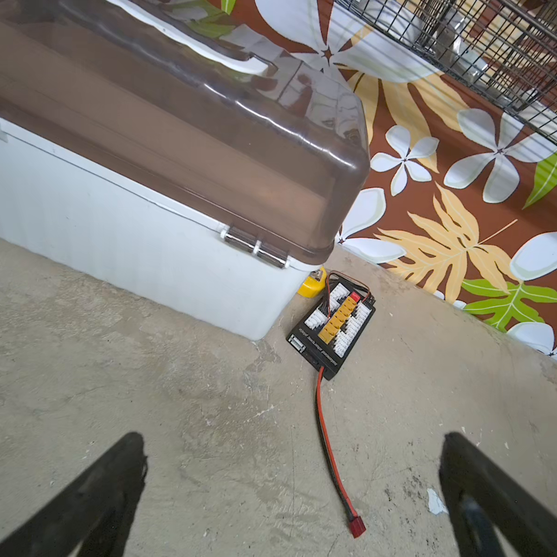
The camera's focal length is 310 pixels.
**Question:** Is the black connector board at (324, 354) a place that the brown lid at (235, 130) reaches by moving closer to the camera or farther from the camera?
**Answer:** Farther

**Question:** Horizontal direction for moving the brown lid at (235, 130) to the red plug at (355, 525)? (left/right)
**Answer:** Right

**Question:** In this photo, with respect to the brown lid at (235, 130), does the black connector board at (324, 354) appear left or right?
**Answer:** Right

